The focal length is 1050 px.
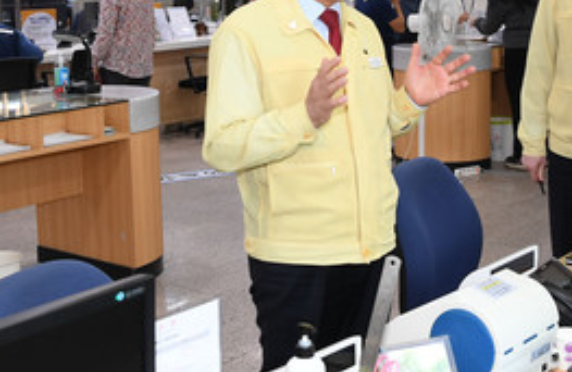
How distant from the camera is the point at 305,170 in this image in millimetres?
2444

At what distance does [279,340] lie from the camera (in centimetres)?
256

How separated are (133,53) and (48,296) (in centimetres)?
606

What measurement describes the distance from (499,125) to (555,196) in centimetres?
512

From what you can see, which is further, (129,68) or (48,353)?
(129,68)

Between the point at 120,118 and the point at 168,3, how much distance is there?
6247mm

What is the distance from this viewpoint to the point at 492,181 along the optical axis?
26.1ft

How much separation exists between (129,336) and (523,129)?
2.39 meters

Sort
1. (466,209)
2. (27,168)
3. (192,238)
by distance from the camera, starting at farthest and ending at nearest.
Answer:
(192,238) > (27,168) > (466,209)

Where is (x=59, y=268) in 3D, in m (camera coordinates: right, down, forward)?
(-0.44, 0.16, 2.15)

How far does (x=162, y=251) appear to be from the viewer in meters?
5.71

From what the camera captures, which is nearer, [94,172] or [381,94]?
[381,94]

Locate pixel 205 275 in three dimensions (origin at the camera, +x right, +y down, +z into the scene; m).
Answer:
(-0.42, 0.46, 5.65)

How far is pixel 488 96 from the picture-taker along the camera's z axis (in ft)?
27.4

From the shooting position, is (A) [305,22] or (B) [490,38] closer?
(A) [305,22]

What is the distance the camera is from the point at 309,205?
2.46 meters

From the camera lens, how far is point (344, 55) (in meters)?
2.54

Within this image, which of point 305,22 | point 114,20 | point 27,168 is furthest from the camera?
point 114,20

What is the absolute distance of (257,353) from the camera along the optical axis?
14.5ft

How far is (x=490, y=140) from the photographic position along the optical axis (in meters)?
8.49

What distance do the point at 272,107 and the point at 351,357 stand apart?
76 cm

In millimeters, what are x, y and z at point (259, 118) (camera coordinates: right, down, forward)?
(-57, -150, 2335)

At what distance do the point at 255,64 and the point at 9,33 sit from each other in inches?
216
